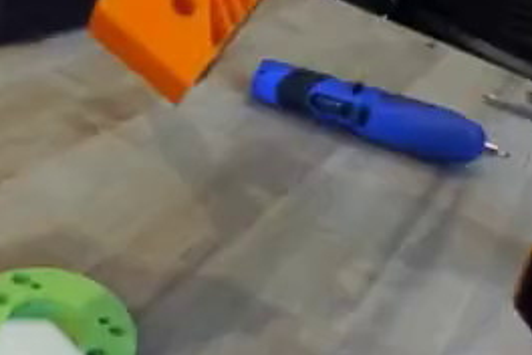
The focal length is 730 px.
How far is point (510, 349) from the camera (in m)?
0.46
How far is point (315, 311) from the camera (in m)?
0.44
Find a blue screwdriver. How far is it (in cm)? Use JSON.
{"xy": [404, 124], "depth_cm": 61.4}
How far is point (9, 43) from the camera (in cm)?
63.2
